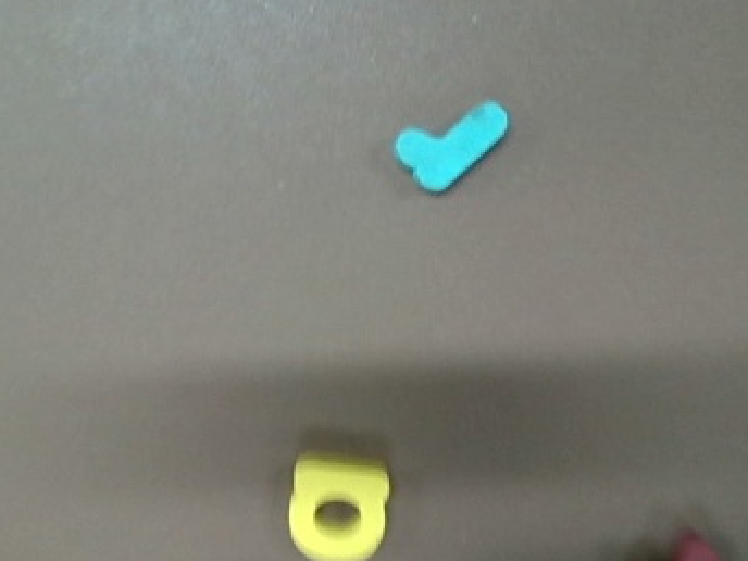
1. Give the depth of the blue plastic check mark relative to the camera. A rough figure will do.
20 centimetres from the camera.
